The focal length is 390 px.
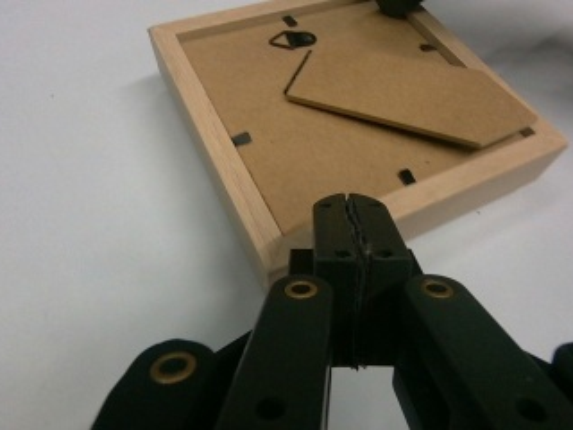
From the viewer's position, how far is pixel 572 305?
5.29 inches

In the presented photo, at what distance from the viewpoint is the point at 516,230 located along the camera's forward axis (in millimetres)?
151

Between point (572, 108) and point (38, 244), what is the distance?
24.8 cm

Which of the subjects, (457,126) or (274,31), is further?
(274,31)

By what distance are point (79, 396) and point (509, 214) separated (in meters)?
0.166

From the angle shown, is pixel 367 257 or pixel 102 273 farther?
pixel 102 273

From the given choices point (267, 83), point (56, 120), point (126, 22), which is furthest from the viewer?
point (126, 22)

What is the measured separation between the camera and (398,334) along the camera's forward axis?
72mm

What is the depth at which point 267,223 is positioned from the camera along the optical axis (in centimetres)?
10.9

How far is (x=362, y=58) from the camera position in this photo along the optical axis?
15.7 centimetres

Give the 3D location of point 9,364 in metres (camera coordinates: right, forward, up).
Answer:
(-0.084, 0.122, -0.045)

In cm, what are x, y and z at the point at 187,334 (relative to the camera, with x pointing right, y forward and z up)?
(-3.2, 12.8, -3.9)

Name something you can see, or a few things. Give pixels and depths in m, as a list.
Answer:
- fold-out cardboard stand (409, 97): 0.143 m

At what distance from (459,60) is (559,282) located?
0.097 m

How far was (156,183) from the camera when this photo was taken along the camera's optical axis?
159 millimetres

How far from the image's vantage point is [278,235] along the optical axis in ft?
0.344

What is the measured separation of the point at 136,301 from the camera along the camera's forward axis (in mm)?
133

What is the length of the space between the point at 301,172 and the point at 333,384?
0.223ft
